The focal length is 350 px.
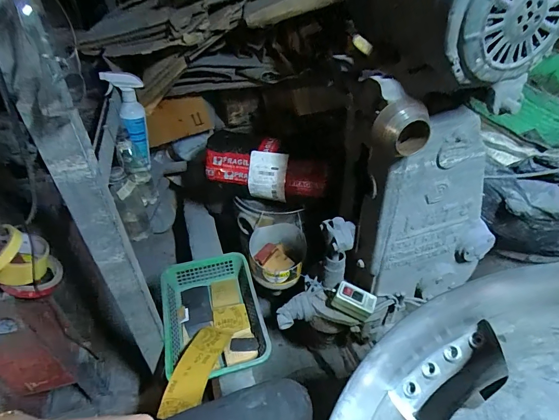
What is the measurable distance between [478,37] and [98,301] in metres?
1.02

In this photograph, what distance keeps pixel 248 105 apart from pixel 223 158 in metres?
0.24

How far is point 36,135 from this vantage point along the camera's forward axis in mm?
431

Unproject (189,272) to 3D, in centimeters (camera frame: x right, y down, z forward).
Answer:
(-23.0, 15.9, 89.5)

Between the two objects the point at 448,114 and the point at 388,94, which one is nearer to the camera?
the point at 388,94

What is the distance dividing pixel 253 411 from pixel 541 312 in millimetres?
349

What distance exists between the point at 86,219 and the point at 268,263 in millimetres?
481

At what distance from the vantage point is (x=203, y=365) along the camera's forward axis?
713 mm

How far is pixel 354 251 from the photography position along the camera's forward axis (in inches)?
27.99

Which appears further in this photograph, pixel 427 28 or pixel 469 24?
pixel 427 28

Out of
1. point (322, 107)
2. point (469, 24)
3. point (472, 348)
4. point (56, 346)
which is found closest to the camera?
point (469, 24)

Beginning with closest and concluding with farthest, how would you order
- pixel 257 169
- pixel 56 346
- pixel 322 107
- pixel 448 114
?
pixel 448 114 → pixel 56 346 → pixel 257 169 → pixel 322 107

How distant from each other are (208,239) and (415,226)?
67.6cm

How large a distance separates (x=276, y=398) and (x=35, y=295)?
18.29 inches

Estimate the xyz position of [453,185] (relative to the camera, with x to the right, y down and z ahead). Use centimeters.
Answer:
(31.0, -4.3, 62.7)

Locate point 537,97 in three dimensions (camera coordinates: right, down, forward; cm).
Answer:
(50.7, -22.1, 68.8)

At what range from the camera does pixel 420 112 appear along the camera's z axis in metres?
0.47

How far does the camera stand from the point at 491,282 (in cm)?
39.1

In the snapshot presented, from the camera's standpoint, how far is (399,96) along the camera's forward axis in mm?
483

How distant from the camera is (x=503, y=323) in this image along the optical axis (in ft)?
1.30

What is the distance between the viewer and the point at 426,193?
2.013 feet

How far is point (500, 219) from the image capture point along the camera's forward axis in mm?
786

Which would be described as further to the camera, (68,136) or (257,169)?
(257,169)
